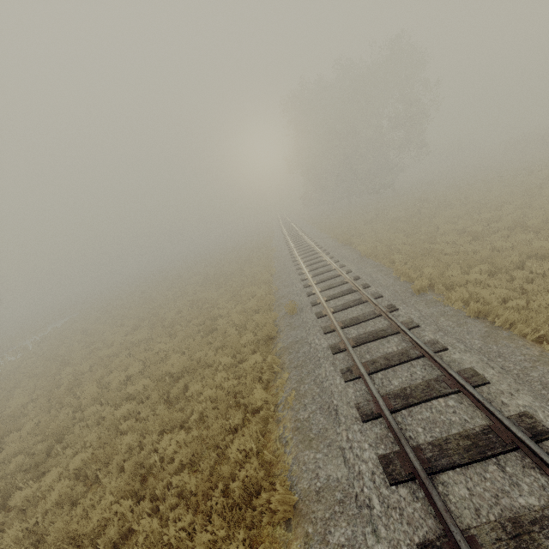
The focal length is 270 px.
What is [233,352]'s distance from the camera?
1072 centimetres

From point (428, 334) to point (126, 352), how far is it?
1440cm

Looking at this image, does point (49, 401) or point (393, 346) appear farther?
point (49, 401)

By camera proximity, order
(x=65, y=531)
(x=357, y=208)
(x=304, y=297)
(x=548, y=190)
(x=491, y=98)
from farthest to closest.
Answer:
(x=491, y=98) → (x=357, y=208) → (x=548, y=190) → (x=304, y=297) → (x=65, y=531)

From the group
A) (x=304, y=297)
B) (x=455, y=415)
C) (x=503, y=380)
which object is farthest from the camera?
(x=304, y=297)

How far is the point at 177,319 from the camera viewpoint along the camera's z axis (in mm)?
17125

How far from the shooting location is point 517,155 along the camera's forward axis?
31.0 metres

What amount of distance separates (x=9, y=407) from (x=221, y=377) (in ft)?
41.7

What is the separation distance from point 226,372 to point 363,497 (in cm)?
623

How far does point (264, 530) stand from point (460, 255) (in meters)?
11.5

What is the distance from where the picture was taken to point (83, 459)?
8078 mm

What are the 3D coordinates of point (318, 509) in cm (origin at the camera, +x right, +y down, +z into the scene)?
(70, 370, 433)

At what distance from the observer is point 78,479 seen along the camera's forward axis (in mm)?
7551

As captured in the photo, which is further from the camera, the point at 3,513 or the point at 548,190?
the point at 548,190

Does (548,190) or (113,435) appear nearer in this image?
(113,435)

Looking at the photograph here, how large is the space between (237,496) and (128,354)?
38.9ft

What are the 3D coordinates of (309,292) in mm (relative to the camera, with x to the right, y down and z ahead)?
(1602, 850, 12656)

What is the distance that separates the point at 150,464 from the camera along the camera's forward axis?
6965 millimetres

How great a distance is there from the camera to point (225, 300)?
17766mm

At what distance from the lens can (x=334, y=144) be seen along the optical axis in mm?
34688

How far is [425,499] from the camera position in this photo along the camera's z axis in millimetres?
3832
